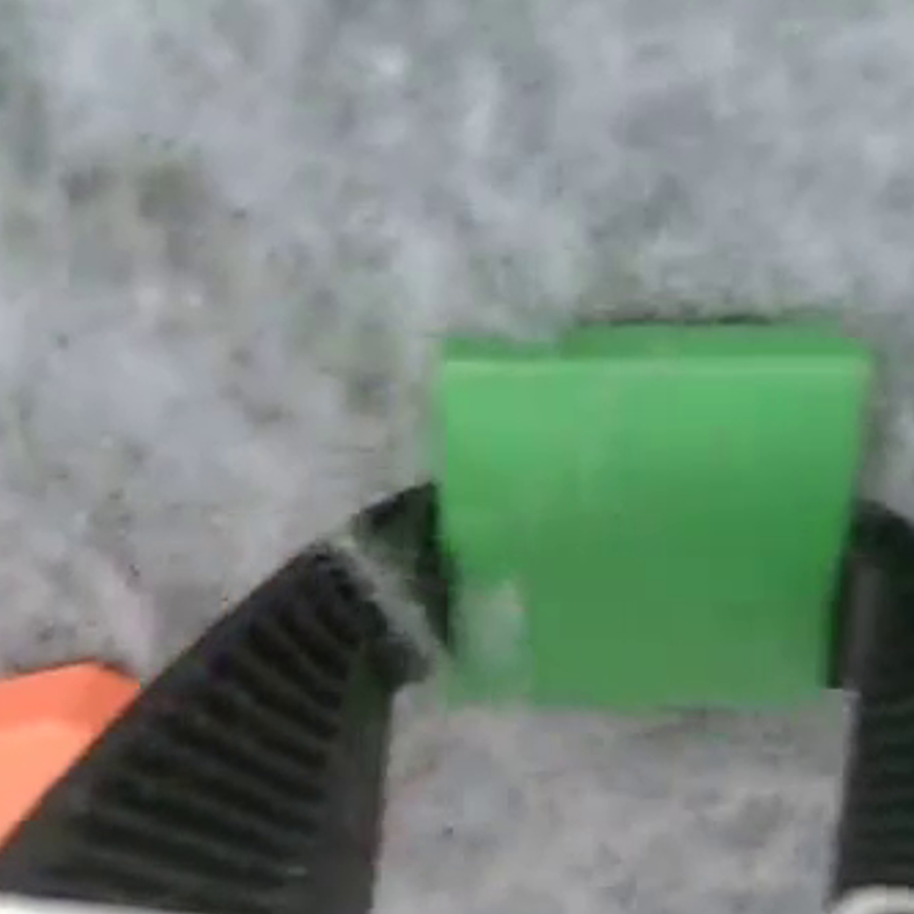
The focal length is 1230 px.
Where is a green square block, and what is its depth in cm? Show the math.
Position in the image: (643, 476)
Edges: (440, 516), (849, 516)
Span in pixels = 849 - 440 = 409 px
Real span ≈ 3.5 cm
Distance = focal length * real span / span in pixels = 1230 * 3.5 / 409 = 10.5 cm
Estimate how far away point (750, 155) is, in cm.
10.2
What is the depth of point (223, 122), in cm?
10.1
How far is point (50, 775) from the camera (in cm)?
12.2
